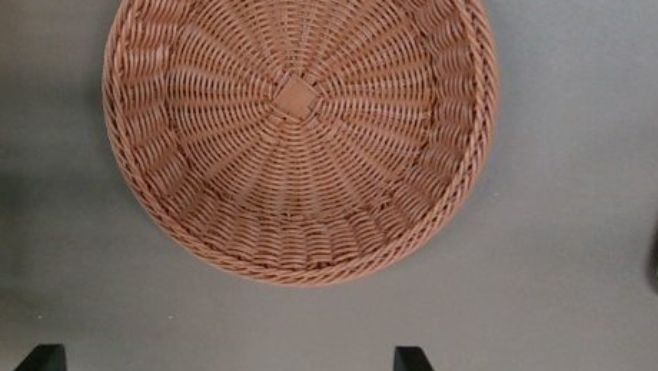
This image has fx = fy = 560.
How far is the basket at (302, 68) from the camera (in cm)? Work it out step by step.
Real size ~ 29.3 cm
Edges: (103, 88), (495, 88)
Size in the image = 495 - 103 = 392 px
Distance = focal length * real size / size in the image = 560 * 29.3 / 392 = 41.9 cm
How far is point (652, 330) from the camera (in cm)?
48.9
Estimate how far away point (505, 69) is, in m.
0.441
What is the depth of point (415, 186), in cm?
44.8
